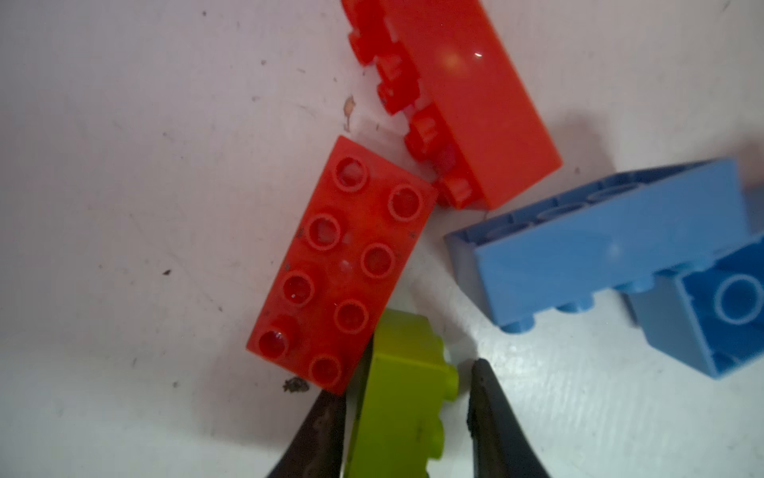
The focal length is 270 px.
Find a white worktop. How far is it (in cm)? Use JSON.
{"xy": [123, 165], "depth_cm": 9.0}
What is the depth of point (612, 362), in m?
0.098
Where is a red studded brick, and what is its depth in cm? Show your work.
Pixel: (340, 264)
Opposite edges: (291, 242), (393, 291)
Size in the image = √((393 − 291)² + (291 − 242)²) = 113 px
Real size ≈ 3.0 cm
Depth = focal length × real size ÷ size in the image = 270 × 3.0 ÷ 113 = 7.2 cm
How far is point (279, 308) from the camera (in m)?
0.074
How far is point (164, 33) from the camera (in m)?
0.087
